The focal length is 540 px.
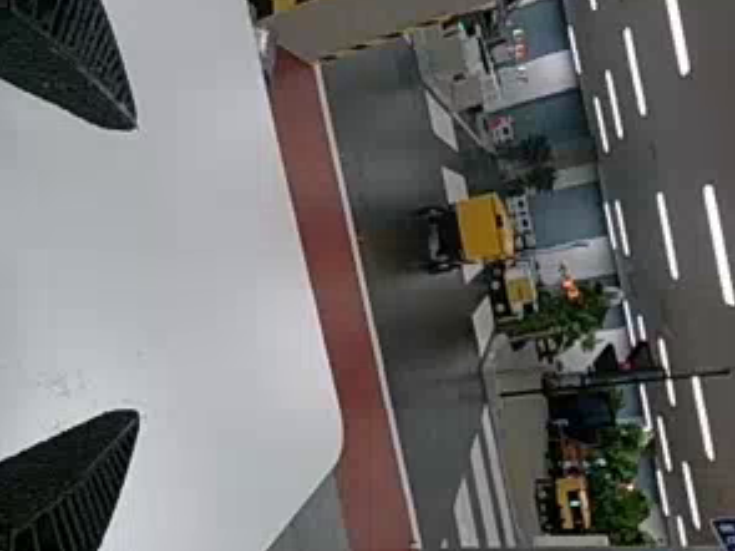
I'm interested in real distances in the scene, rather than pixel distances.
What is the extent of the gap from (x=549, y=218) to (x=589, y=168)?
4.771 feet

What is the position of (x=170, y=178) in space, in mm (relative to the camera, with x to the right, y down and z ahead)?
(-141, -70, 383)

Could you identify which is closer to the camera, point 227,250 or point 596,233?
point 227,250

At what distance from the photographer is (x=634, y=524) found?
30.644 feet

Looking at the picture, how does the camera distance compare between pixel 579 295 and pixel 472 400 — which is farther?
pixel 579 295

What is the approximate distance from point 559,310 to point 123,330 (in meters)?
9.24

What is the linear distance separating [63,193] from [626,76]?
390.25 inches

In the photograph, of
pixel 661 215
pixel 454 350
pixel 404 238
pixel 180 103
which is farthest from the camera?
pixel 661 215

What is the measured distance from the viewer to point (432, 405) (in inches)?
168.07

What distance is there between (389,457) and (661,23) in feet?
19.54

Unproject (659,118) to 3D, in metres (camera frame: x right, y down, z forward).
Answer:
(3.862, -2.086, 7.186)

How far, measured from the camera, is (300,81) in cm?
287.6

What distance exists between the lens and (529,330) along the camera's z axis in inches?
339.40

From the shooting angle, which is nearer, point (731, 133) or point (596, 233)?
point (731, 133)

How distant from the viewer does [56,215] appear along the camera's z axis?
0.934ft

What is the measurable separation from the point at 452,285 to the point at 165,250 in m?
5.77

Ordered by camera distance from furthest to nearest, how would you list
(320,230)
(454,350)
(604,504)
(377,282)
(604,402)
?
(604,402) → (604,504) → (454,350) → (377,282) → (320,230)

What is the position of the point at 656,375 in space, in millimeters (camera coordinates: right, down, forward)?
(3218, 1109, 6091)

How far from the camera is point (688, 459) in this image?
31.475 ft

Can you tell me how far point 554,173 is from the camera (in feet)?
42.19

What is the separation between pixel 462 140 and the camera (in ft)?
30.67

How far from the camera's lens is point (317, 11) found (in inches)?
93.52

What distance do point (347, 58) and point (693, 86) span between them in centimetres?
386.1
